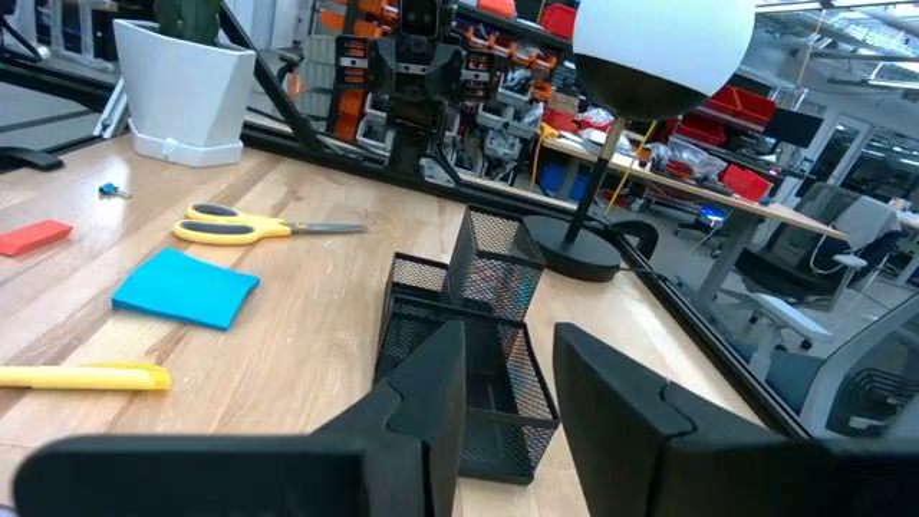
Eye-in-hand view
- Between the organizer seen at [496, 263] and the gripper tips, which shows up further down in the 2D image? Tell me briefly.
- The gripper tips are further down in the 2D image.
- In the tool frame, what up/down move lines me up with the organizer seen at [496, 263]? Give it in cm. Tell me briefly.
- Shift 6.1 cm down.
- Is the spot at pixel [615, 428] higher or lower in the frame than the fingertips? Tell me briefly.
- The spot at pixel [615, 428] is lower in the frame.
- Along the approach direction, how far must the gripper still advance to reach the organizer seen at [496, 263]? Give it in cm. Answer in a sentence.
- The forward offset of the organizer seen at [496, 263] from the gripper's fingertips along the gripper's pointing direction is 21.1 cm.
